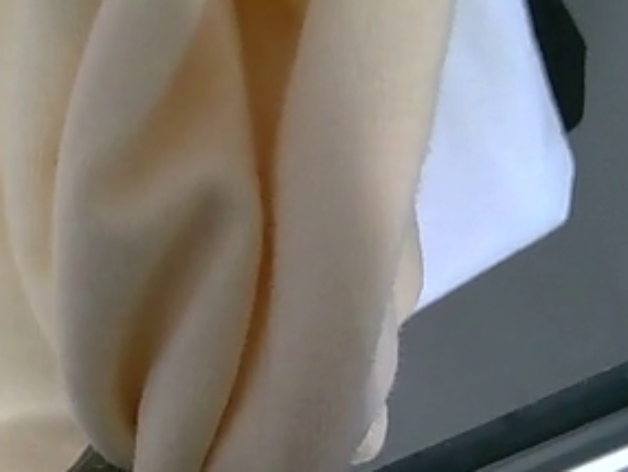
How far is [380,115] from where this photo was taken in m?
0.09

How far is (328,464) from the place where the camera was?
9.5 cm

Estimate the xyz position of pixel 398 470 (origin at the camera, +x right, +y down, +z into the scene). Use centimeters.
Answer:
(3.3, 9.1, 33.3)

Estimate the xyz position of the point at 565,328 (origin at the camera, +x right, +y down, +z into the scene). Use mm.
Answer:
(89, 33, 314)

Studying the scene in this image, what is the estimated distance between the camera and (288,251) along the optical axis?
0.317 feet

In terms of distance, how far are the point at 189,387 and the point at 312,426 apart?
1.5 centimetres

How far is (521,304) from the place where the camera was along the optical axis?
1.003ft

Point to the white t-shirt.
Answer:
(497, 115)

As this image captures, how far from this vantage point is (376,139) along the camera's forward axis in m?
0.09

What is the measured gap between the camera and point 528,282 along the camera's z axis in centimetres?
30.3

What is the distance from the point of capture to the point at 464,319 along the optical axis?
0.30 metres

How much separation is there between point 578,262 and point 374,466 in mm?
105

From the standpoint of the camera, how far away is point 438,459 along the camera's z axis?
1.108 ft
